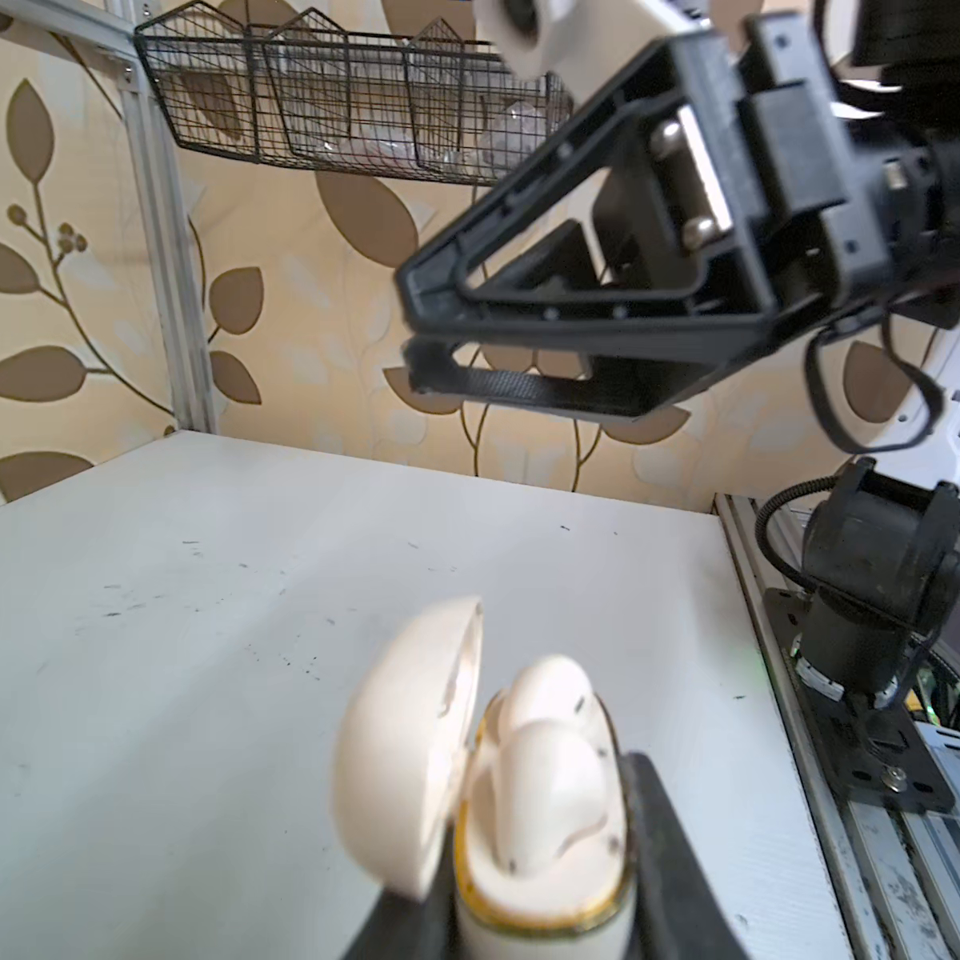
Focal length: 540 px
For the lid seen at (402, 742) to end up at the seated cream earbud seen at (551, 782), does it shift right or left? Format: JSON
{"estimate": "right"}

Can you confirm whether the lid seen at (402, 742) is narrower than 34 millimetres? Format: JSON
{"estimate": true}

